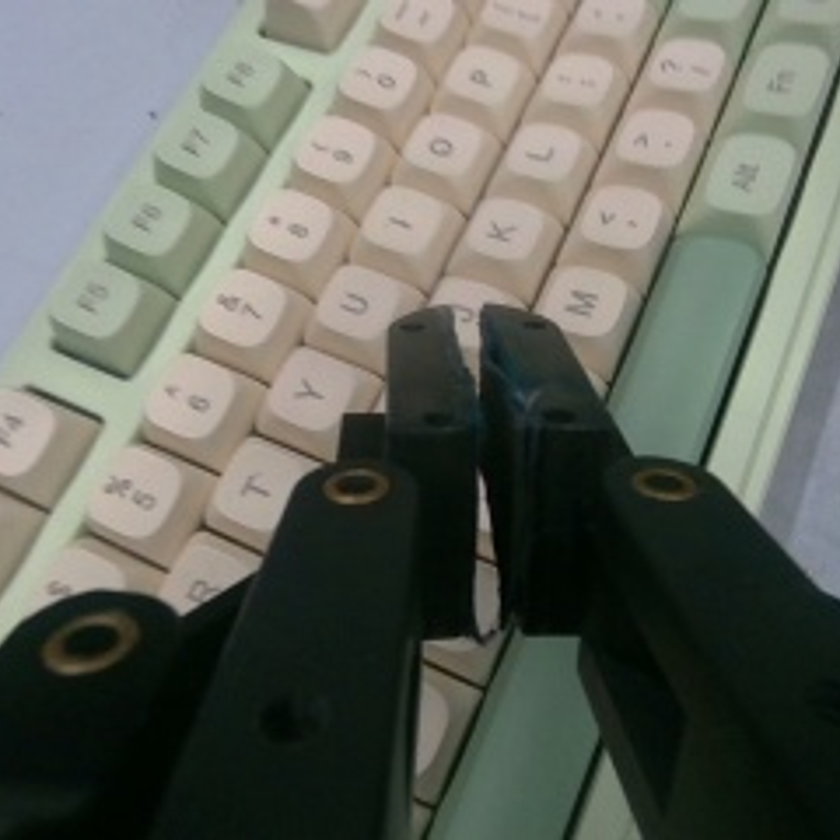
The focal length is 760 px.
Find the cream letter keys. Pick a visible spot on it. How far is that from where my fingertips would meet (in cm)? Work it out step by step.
Where the fingertips would meet: at (461, 388), depth ~ 10.8 cm
Cream letter keys: at (264, 316), depth ~ 13.8 cm
Forward = object depth - fingertip depth = 13.8 - 10.8 = 3.0 cm
Right of the fingertips ~ -3.4 cm
Down from the fingertips ~ -1.4 cm
Straight-line distance = sqrt(forward**2 + right**2 + down**2) = sqrt(3.0**2 + (-3.4)**2 + (-1.4)**2) = 4.7 cm
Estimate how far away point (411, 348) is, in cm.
10.4
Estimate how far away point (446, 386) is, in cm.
9.3
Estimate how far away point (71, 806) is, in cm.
4.8
